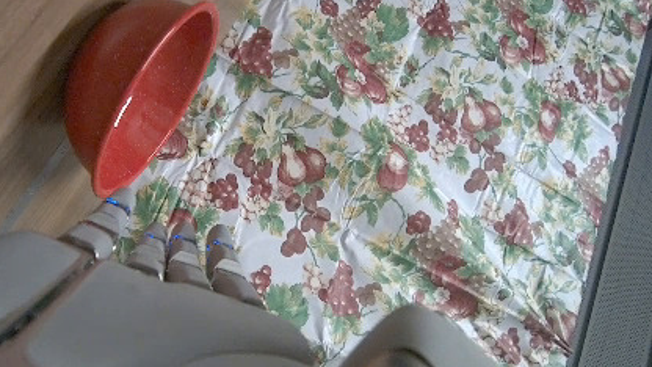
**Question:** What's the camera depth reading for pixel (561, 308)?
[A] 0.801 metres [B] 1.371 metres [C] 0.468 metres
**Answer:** A

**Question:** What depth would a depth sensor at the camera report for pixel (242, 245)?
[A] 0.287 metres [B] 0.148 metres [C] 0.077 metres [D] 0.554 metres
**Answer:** D

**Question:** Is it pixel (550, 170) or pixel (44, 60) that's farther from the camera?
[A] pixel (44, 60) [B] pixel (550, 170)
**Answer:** B

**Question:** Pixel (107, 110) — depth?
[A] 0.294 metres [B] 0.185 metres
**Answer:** B

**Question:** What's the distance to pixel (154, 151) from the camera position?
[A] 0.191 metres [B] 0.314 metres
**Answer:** B

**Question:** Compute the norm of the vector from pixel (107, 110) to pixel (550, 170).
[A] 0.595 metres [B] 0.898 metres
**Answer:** B

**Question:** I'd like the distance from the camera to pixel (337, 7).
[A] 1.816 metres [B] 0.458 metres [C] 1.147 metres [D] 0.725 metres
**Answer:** D

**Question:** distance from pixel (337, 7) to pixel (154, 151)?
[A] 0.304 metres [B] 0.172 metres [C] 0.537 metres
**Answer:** C

